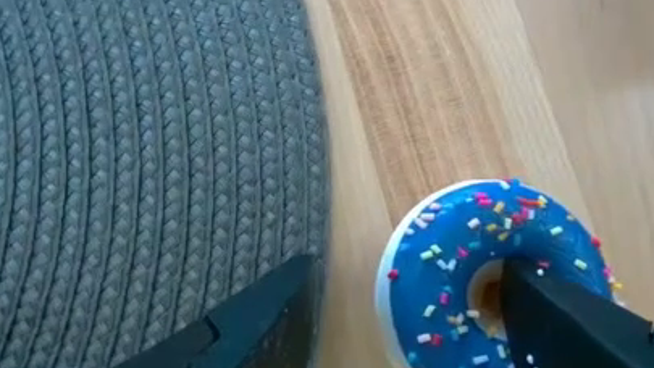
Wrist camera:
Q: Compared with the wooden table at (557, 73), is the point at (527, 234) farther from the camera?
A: No
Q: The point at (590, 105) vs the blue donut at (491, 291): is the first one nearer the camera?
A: No
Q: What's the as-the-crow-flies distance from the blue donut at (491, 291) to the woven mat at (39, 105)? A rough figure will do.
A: ~101 millimetres
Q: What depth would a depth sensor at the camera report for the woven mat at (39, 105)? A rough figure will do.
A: ~113 millimetres
